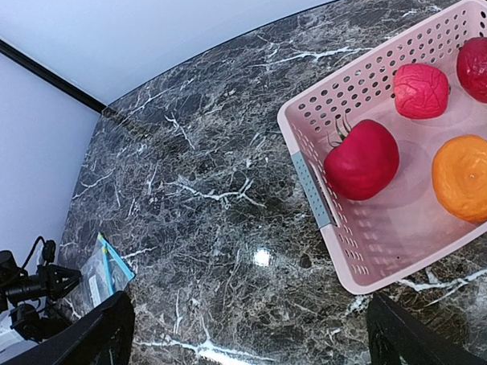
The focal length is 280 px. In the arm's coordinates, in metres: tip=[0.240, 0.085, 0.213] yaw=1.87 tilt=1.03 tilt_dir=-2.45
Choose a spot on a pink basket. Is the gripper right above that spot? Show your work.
Pink basket: pixel (382, 238)
Going straight down, the gripper lands at: (358, 299)
Gap right in the picture ~ 0.032 m
Gap up in the picture ~ 0.059 m
Picture right, in the arm's axes = (cos(yaw), sin(yaw)) = (cos(1.87), sin(1.87)) = (-0.295, 0.956)
Picture up, in the arm's axes = (-sin(yaw), cos(yaw)) = (-0.956, -0.295)
Move = gap right * picture right + gap up * picture up = 0.032 * (-0.295, 0.956) + 0.059 * (-0.956, -0.295) = (-0.066, 0.013) m
Goal = tip + move = (0.240, 0.085) + (-0.066, 0.013) = (0.174, 0.098) m
Length of the move = sqrt((-0.066)**2 + 0.013**2) = 0.067 m
Lined up (within 0.02 m)? 0.067 >= 0.02, so no
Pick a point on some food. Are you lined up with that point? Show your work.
Food: pixel (470, 171)
Going straight down, the gripper lands at: (358, 299)
Gap right in the picture ~ 0.127 m
Gap up in the picture ~ 0.087 m
Picture right, in the arm's axes = (cos(yaw), sin(yaw)) = (cos(1.87), sin(1.87)) = (-0.295, 0.956)
Picture up, in the arm's axes = (-sin(yaw), cos(yaw)) = (-0.956, -0.295)
Move = gap right * picture right + gap up * picture up = 0.127 * (-0.295, 0.956) + 0.087 * (-0.956, -0.295) = (-0.121, 0.096) m
Goal = tip + move = (0.240, 0.085) + (-0.121, 0.096) = (0.119, 0.181) m
Length of the move = sqrt((-0.121)**2 + 0.096**2) = 0.154 m
Lined up (within 0.02 m)? 0.154 >= 0.02, so no
